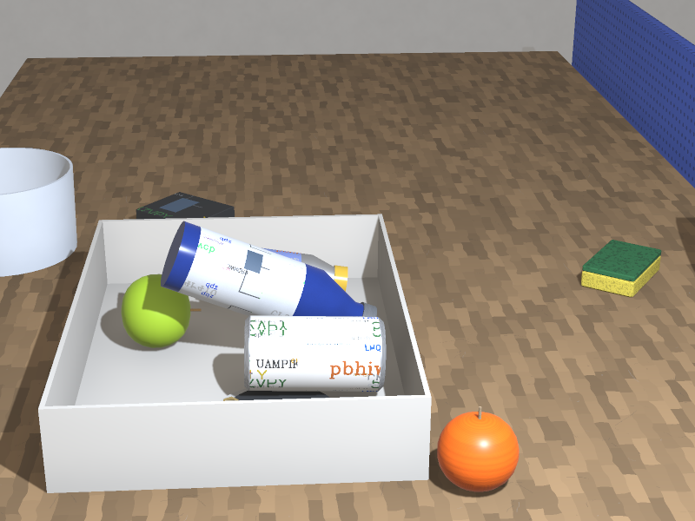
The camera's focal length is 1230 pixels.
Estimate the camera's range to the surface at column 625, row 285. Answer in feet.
4.3
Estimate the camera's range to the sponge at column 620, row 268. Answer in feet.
4.3
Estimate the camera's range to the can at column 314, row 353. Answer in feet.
3.5
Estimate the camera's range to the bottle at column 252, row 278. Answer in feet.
3.6
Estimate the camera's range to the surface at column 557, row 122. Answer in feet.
6.2
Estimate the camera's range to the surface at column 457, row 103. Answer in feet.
6.6
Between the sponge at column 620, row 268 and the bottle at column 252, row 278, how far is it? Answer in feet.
1.4
